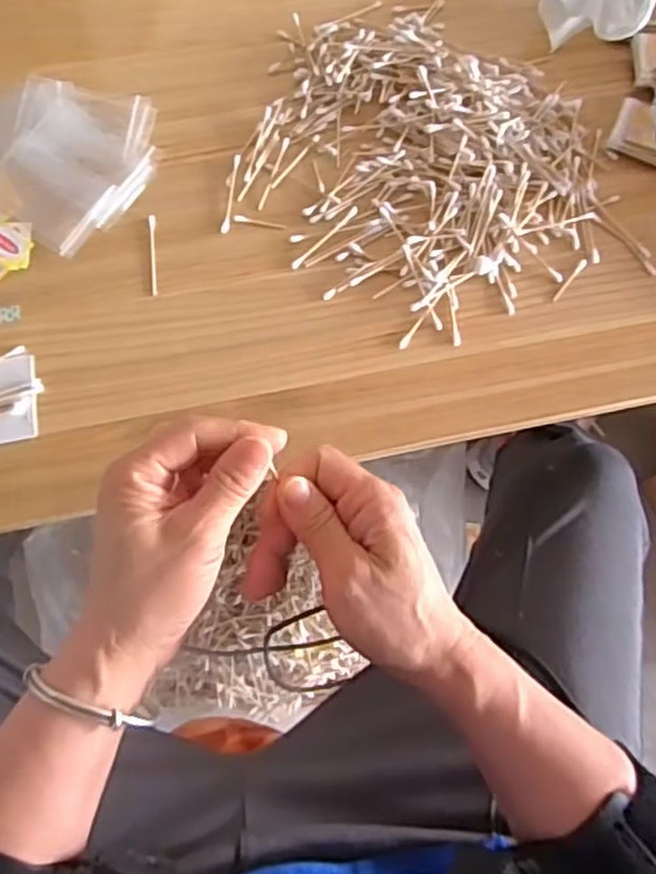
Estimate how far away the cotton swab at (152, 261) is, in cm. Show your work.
Endpoints: (152, 214), (154, 297)
Actual size: about 6.5 cm
Size in pixels = sqrt((154 - 152)^2 + (297 - 214)^2) = 83 px
Focal length: about 710 px
Distance = focal length * actual size / size in pixels = 710 * 6.5 / 83 = 55.6 cm
